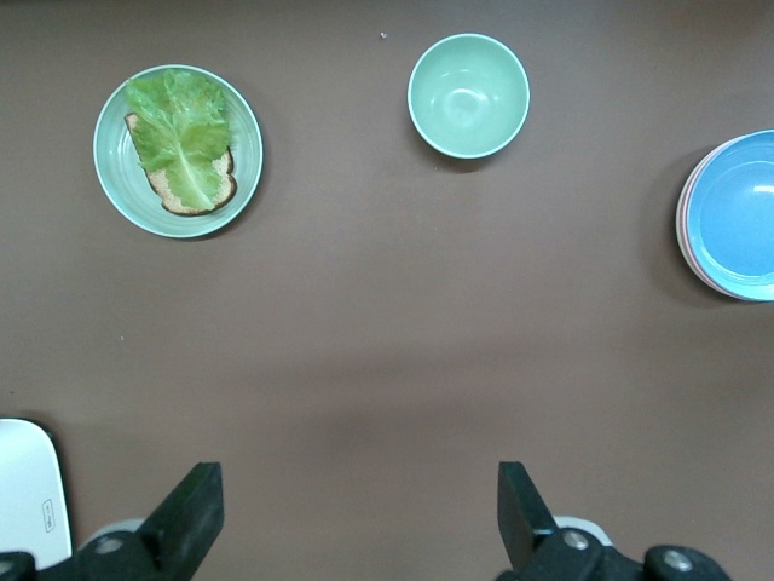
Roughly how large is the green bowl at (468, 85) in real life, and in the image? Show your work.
Actual size ≈ 13.6 cm
Edges: (468, 34), (468, 157)
Size in pixels = 157 − 34 = 123 px
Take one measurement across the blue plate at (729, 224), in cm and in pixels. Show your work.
Actual size ≈ 17.1 cm
Edges: (729, 145), (729, 292)
Size in pixels = 292 − 145 = 147 px
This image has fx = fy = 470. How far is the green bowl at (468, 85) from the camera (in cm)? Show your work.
Distance = focal length × actual size / size in pixels = 470 × 13.6 / 123 = 52.0 cm
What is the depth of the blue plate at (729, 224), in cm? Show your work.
Distance = focal length × actual size / size in pixels = 470 × 17.1 / 147 = 54.7 cm
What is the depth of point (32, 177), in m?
0.57
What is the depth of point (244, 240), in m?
0.58
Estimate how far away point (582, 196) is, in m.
0.57
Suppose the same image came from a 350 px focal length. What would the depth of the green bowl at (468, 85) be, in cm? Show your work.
Distance = focal length × actual size / size in pixels = 350 × 13.6 / 123 = 38.7 cm
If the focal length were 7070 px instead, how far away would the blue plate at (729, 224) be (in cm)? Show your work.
Distance = focal length × actual size / size in pixels = 7070 × 17.1 / 147 = 822.4 cm
